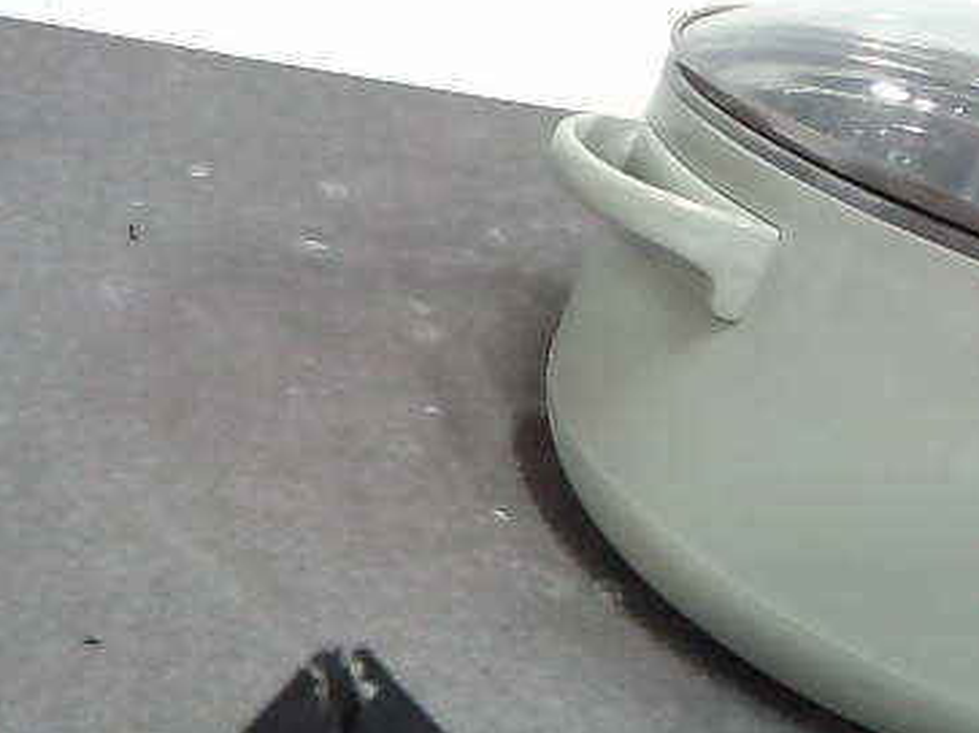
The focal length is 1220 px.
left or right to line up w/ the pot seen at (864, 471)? Right.
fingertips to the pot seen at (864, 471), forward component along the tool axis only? 14.6 centimetres.
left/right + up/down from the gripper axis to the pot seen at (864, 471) 11.9 centimetres to the right, 3.3 centimetres down.
